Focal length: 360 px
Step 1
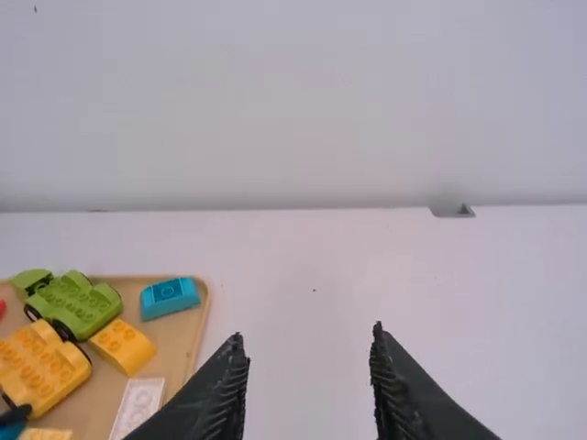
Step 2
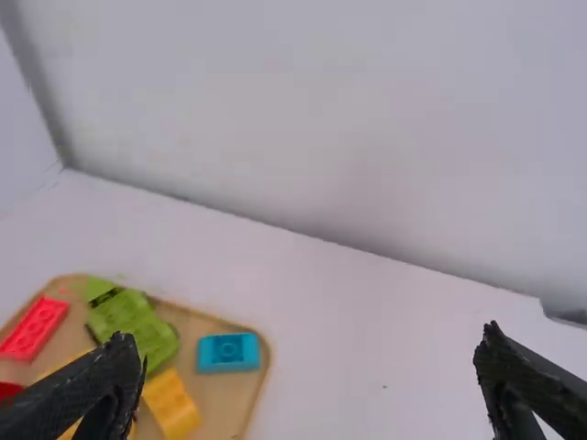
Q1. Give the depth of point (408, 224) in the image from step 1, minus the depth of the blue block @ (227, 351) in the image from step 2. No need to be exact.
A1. 18 cm

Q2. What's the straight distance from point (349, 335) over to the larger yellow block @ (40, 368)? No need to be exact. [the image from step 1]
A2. 29 cm

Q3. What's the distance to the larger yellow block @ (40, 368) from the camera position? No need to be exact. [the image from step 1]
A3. 31 cm

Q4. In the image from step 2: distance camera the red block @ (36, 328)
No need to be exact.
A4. 36 cm

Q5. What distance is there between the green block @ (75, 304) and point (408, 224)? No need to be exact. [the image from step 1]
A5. 44 cm

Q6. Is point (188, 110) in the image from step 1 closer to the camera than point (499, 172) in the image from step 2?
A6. no

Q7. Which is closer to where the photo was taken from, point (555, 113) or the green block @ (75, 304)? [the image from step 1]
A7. the green block @ (75, 304)

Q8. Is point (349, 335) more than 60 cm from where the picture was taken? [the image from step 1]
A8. no

